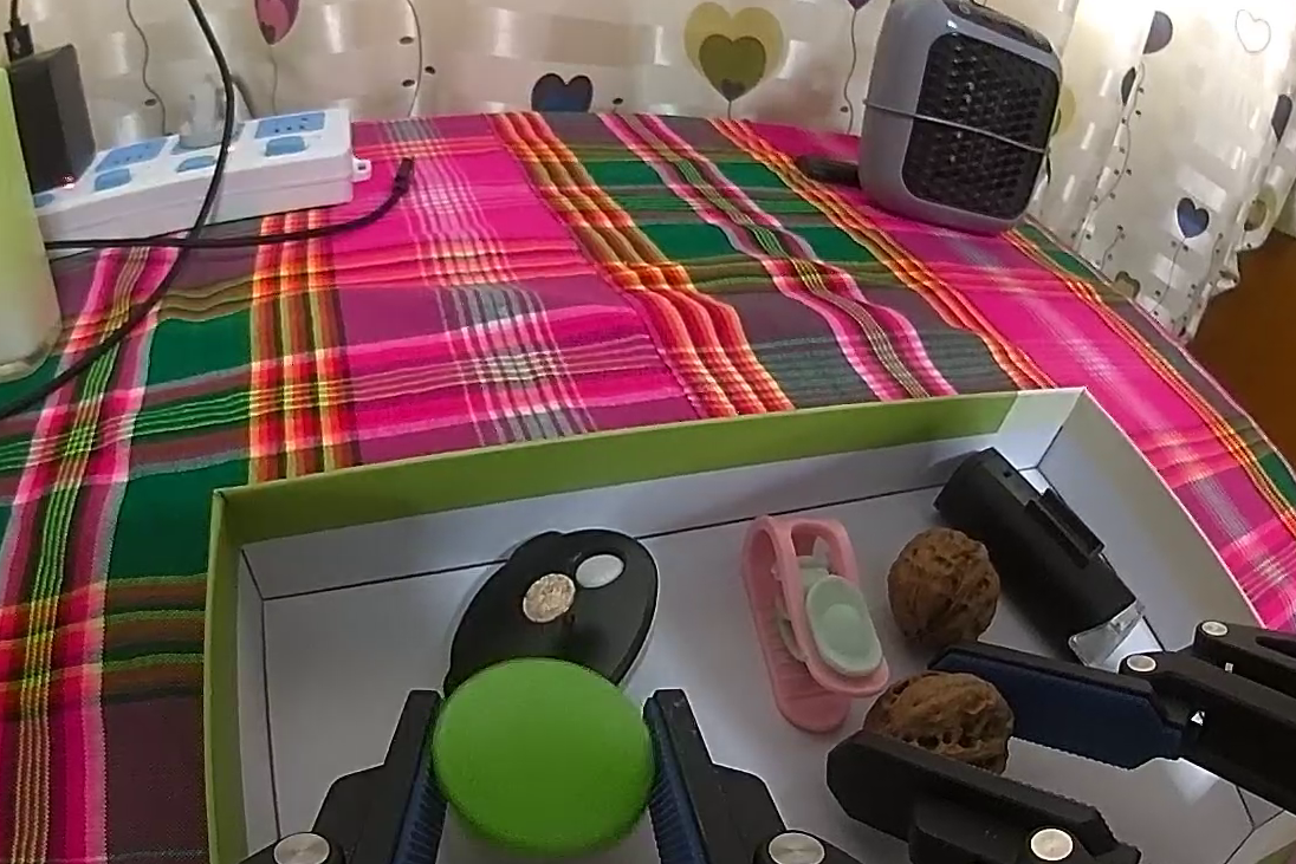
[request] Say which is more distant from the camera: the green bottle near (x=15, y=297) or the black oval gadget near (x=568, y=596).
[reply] the green bottle
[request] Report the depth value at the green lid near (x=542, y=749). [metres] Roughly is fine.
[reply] 0.10 metres
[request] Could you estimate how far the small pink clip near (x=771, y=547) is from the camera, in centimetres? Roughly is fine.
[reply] 15 centimetres
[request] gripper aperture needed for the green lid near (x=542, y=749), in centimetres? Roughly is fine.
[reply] 3 centimetres
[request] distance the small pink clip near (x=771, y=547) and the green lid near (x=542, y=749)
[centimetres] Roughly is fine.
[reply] 8 centimetres
